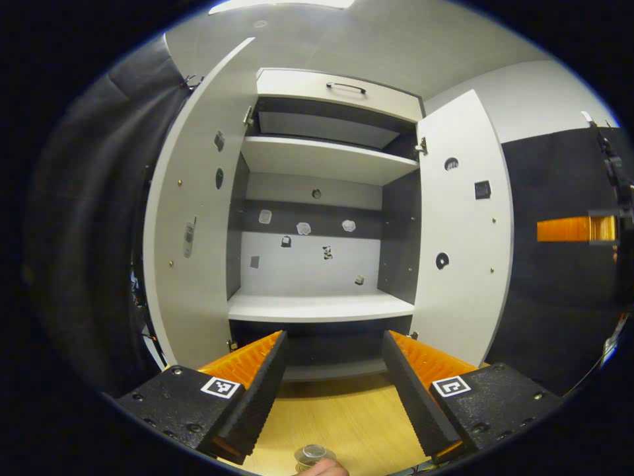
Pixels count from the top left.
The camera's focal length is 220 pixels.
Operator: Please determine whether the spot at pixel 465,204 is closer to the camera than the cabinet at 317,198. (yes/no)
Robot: Yes.
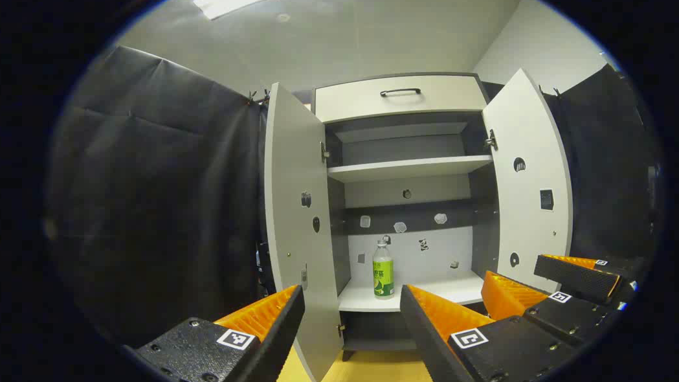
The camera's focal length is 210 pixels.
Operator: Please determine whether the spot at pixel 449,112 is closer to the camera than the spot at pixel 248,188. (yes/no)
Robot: Yes.
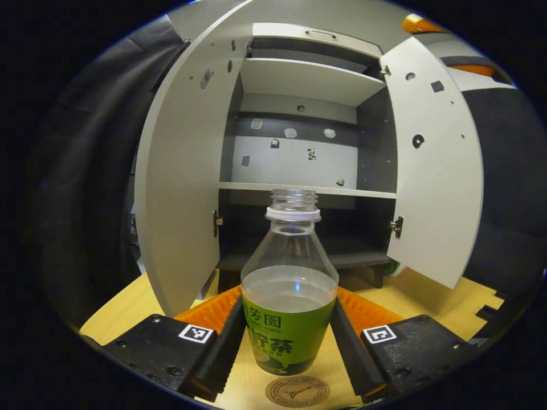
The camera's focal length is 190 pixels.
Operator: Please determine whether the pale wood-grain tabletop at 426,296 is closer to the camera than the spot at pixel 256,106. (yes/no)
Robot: Yes.
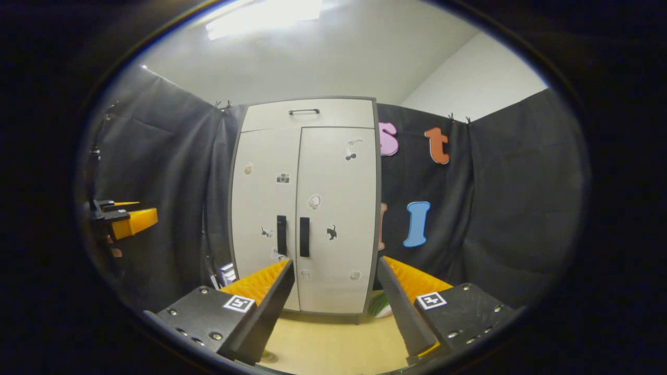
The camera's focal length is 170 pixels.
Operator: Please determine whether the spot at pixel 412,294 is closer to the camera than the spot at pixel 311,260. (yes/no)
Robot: Yes.
